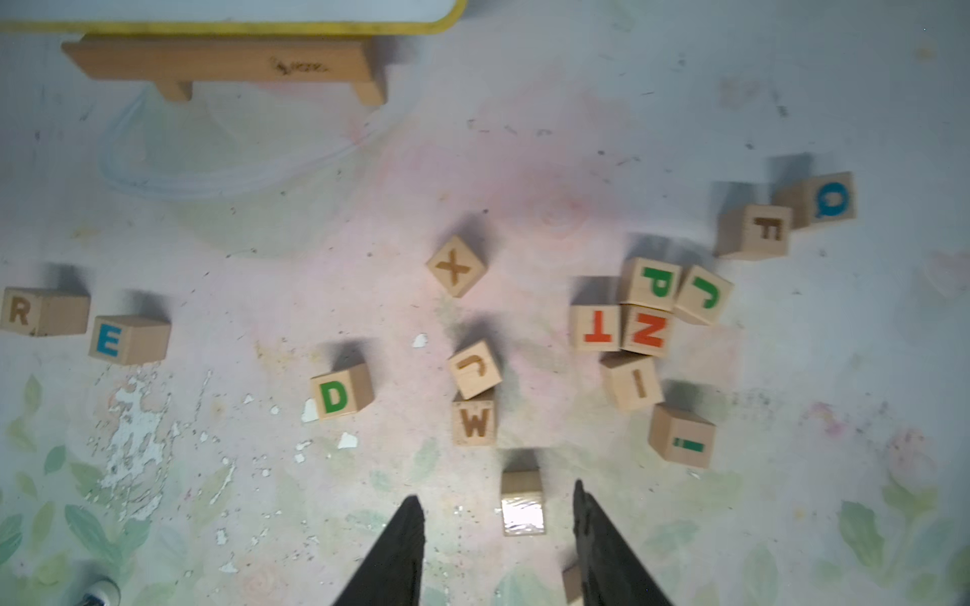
Question: Gripper aimed at the small light-wood letter cube at (456,266), within 2 in? Write 1 for yes and 0 for no.
Answer: 1

Question: For alignment with the light-wood letter block at (129,339), what lateral step should the arm take? A rough figure will do.
Answer: left: 11 in

